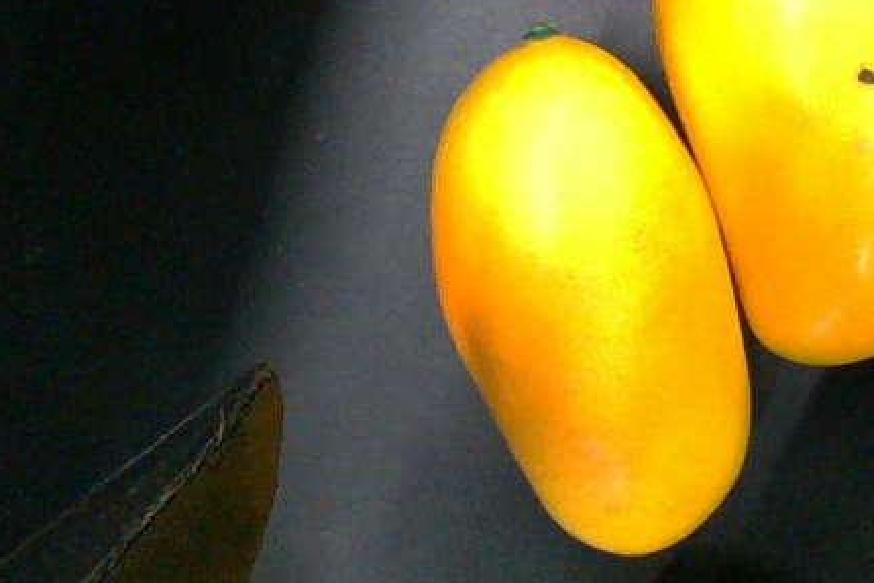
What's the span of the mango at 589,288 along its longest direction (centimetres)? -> 10.6
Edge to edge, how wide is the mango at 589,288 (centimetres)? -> 5.6
